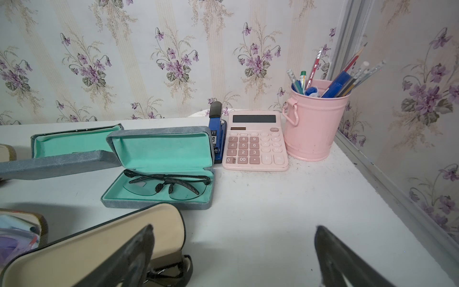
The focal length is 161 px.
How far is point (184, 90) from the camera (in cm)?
48.8
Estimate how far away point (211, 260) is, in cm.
18.7
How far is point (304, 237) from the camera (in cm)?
20.6
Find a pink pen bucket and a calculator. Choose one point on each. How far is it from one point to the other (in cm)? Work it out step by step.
Pink pen bucket: at (312, 124), depth ≈ 27.3 cm
Calculator: at (255, 141), depth ≈ 34.2 cm
Gap in the image plane ≈ 9.0 cm
Depth gap = 34.2 − 27.3 = 6.9 cm
Total distance = √(gap in the image plane² + depth gap²) = √(9.0² + 6.9²) = 11.3 cm
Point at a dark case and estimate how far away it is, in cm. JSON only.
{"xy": [95, 248], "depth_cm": 17.2}
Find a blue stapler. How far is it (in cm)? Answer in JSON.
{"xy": [217, 134], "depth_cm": 33.3}
